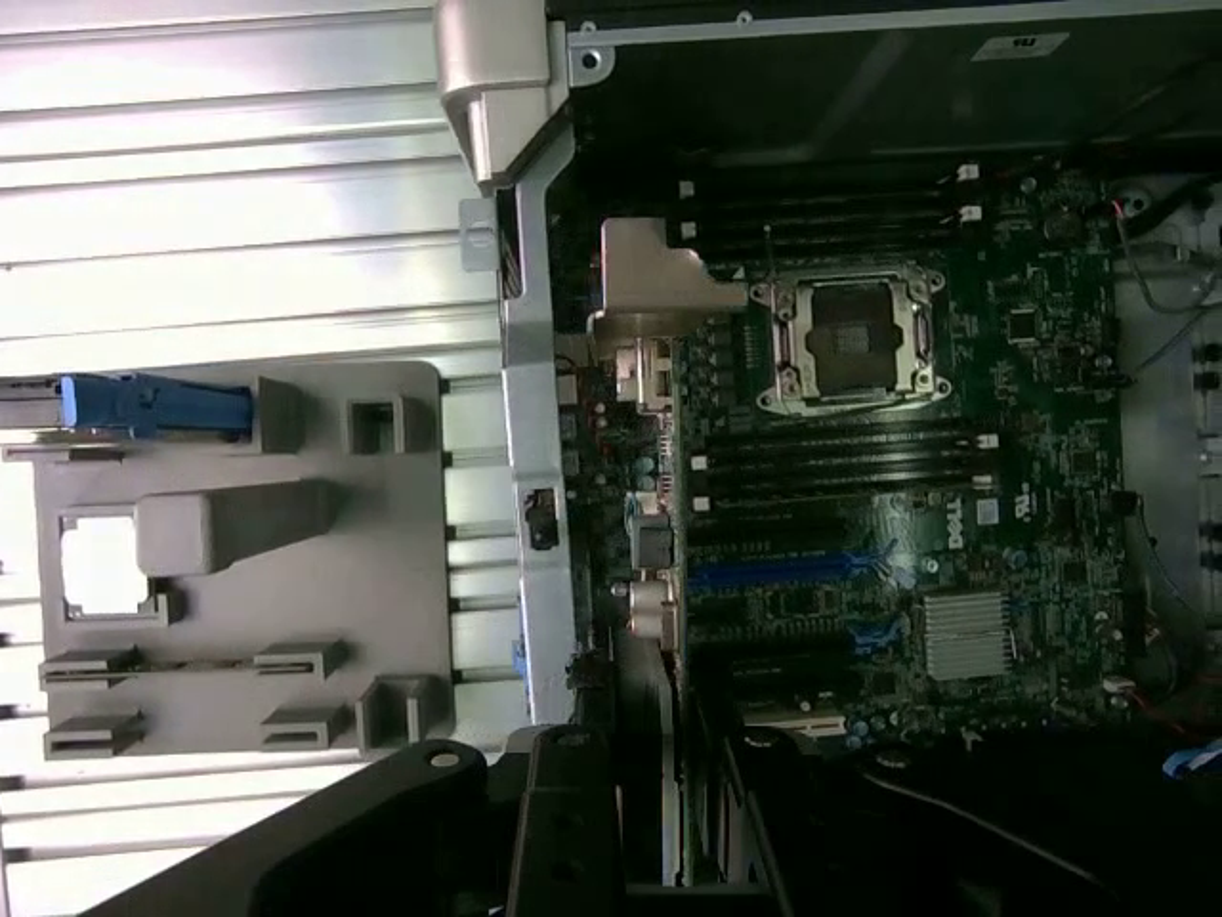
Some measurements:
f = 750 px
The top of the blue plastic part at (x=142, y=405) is 16.6 cm above the table.
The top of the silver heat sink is 2.2 cm above the table.
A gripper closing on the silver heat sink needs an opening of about 4.4 cm.
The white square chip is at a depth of 39.5 cm.
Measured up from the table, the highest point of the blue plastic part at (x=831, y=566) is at 2.1 cm.
